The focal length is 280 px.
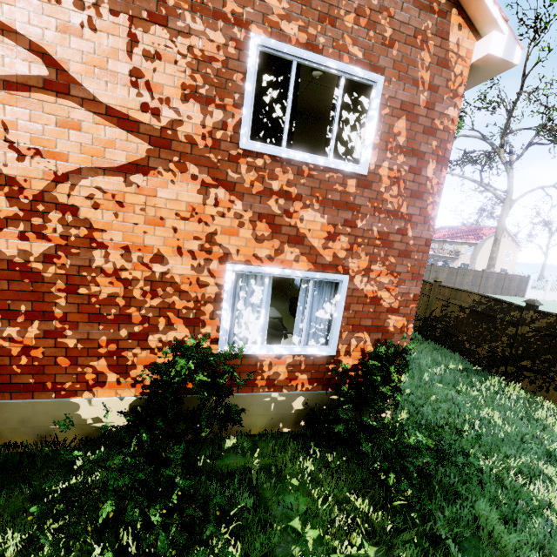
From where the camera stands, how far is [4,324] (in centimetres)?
351

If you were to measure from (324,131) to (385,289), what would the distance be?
5002 millimetres

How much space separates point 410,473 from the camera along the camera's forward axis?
128 inches

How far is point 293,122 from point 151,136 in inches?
77.8

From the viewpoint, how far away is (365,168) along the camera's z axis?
4.33 metres

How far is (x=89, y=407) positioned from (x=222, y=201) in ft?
11.4

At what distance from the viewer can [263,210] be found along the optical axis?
407 cm

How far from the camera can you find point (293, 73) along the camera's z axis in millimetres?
3830

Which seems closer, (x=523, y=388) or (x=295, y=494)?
(x=295, y=494)

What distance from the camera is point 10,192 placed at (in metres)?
3.27

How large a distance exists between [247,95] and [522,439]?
7.92 metres

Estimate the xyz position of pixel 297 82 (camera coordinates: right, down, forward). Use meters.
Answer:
(0.27, -2.82, 4.00)

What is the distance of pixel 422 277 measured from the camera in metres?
5.02

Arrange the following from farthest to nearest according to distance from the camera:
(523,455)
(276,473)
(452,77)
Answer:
(523,455) > (452,77) > (276,473)

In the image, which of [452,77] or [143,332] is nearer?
[143,332]

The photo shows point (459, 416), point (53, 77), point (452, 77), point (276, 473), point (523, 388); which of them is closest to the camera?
point (53, 77)

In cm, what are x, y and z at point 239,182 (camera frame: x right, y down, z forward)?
(-54, -135, 391)

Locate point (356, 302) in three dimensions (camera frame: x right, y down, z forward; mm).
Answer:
(1333, 410, 4766)

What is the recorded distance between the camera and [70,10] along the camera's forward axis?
3102 mm

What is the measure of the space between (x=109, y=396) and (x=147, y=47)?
4.60 metres

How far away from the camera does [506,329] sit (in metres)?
8.03

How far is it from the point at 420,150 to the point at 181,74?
3.72 m

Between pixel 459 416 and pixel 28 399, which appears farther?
pixel 459 416
